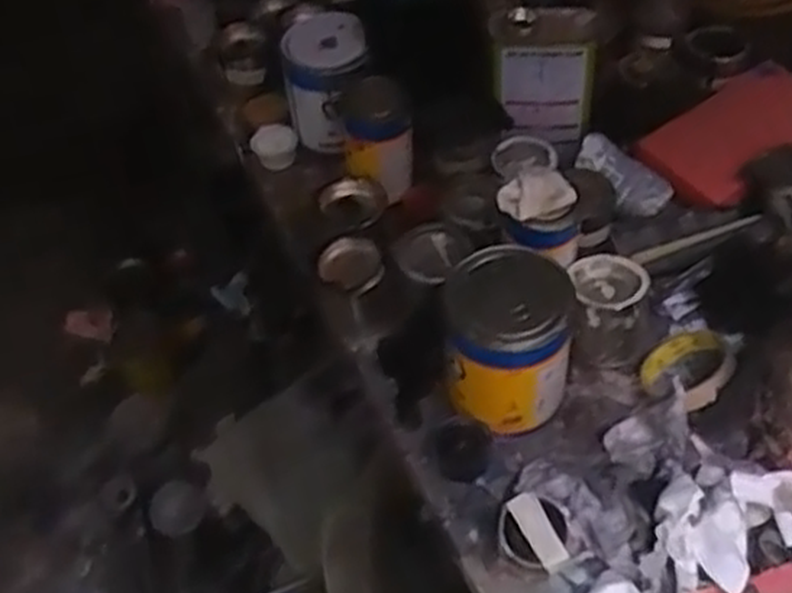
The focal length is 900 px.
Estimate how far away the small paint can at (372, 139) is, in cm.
93.2
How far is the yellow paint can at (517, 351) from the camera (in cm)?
75.6
